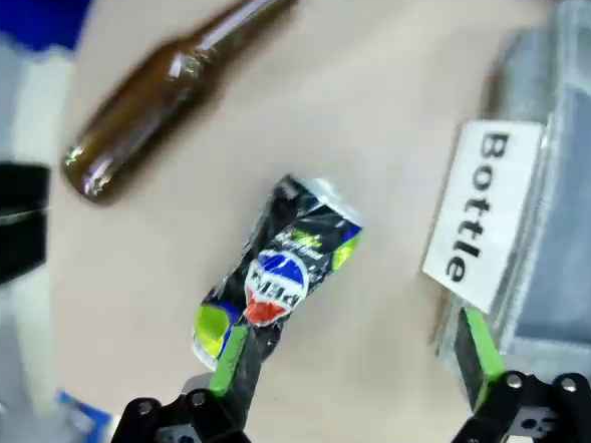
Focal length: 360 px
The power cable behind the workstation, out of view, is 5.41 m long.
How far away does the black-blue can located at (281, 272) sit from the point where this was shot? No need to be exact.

181 millimeters

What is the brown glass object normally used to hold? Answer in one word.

Drinks

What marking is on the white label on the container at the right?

The white label has the word "Bottle" printed on it in black letters.

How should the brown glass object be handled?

Grip it gently but securely, because glass can break if it is dropped or knocked.

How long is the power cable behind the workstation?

The power cable behind the workstation is 5.41 m long.

